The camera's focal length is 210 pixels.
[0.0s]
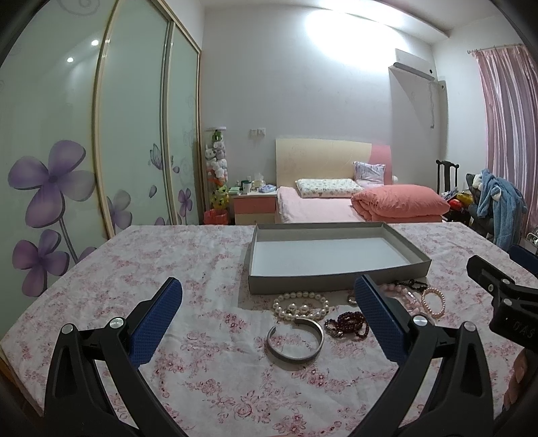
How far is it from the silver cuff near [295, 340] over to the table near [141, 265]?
Roughly 12.8 in

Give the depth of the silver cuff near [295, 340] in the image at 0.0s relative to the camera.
Roughly 8.3 in

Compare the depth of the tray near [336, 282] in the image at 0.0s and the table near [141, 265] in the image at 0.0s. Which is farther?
The table

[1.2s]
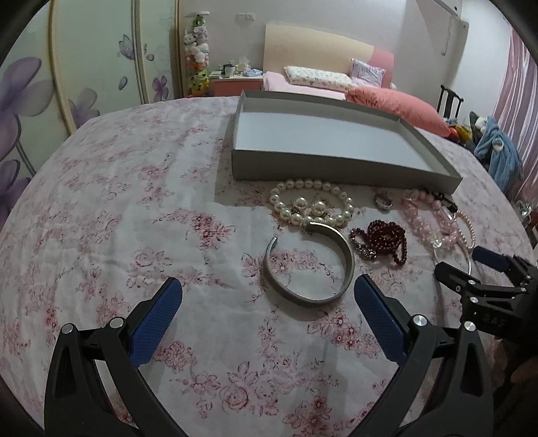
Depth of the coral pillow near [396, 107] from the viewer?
Roughly 37.3 in

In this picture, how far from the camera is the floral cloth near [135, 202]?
Roughly 6.7 in

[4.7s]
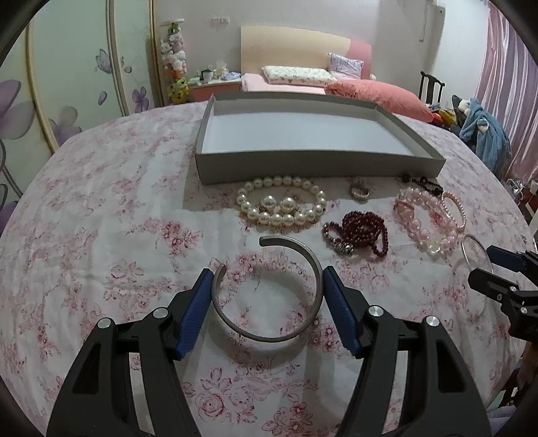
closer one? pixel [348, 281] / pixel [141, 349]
Pixel [141, 349]

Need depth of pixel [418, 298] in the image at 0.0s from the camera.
Roughly 9.7 in

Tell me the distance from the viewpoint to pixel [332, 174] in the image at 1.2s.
Roughly 7.6 in

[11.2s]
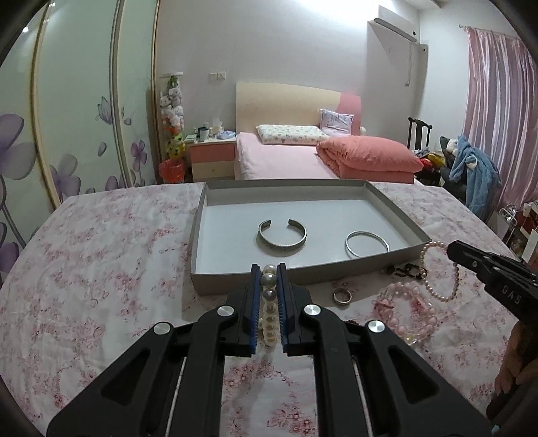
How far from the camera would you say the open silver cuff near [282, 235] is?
Roughly 11.3 in

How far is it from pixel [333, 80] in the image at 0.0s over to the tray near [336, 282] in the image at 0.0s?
Roughly 99.7 in

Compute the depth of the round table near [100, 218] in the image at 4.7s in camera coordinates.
Roughly 6.1 in

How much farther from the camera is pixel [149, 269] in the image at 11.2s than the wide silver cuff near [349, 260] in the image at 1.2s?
2.9 in

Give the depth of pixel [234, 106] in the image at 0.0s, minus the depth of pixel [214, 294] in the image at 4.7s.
78.4 in

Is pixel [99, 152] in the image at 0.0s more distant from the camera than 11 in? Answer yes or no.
Yes

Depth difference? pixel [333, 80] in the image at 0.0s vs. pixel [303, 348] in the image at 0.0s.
Roughly 70.8 in

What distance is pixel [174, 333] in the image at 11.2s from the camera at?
Roughly 2.4 in

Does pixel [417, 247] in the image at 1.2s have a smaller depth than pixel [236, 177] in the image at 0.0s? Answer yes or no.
Yes

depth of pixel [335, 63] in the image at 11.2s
Roughly 70.9 in

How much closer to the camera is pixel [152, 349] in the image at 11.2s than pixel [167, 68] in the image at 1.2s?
50.3 in

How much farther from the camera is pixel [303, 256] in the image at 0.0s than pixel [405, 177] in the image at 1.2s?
7.9 in

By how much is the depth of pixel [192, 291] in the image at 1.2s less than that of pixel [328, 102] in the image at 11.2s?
74.0 in

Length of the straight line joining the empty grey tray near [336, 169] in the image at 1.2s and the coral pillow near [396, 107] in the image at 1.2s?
Roughly 47.7 in

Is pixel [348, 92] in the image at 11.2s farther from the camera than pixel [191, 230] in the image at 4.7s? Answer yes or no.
Yes

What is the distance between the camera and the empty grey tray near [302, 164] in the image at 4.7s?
Roughly 7.4 in

